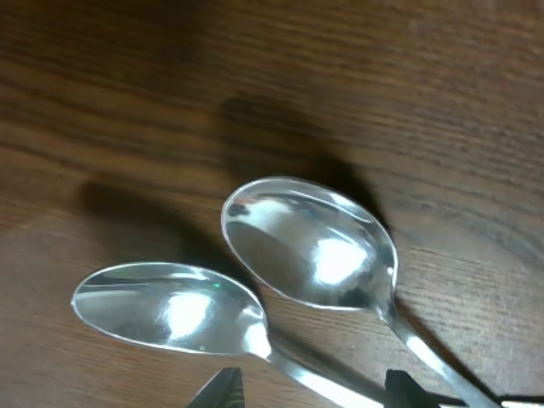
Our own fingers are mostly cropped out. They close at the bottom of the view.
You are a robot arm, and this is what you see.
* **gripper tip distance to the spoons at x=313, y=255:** 52 millimeters
